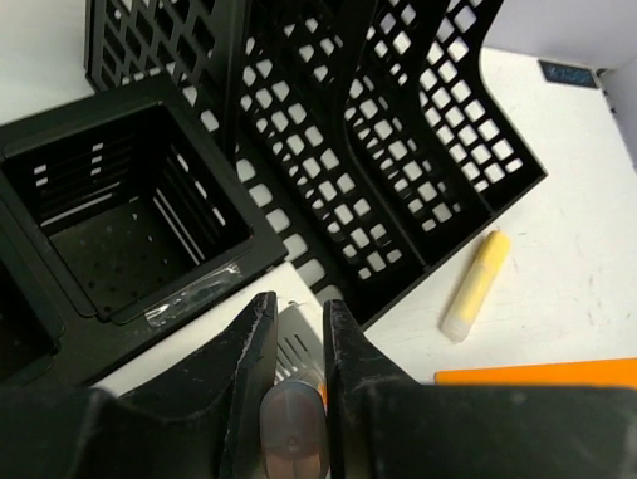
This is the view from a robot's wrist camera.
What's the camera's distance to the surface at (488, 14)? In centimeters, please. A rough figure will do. 38 cm.
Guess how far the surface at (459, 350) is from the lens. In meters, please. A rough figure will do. 0.42 m.
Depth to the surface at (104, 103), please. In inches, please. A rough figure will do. 9 in.
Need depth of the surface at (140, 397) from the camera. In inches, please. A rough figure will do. 3 in.
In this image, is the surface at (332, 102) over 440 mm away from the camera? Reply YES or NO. NO.
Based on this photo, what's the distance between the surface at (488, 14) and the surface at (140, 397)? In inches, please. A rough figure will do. 15 in.
